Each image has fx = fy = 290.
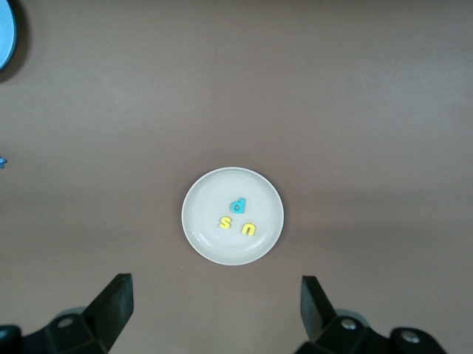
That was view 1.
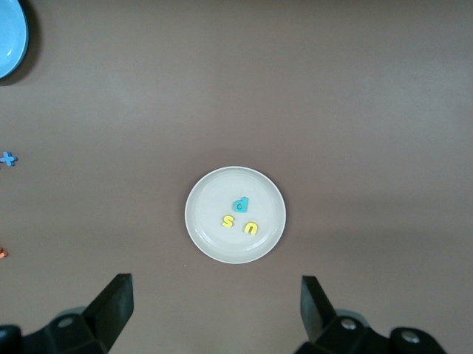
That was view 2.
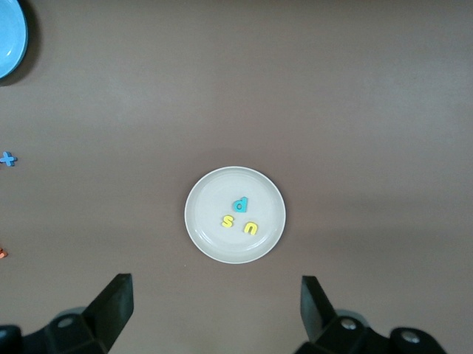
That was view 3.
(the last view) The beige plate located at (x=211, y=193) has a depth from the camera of 0.573 m.
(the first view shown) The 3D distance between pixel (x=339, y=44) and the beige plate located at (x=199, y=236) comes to 0.455 m.
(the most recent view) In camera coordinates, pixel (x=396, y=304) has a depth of 0.599 m.
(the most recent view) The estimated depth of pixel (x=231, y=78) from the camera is 0.546 m.
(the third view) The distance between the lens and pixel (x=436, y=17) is 0.516 m.
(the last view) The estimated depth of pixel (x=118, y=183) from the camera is 0.587 m.
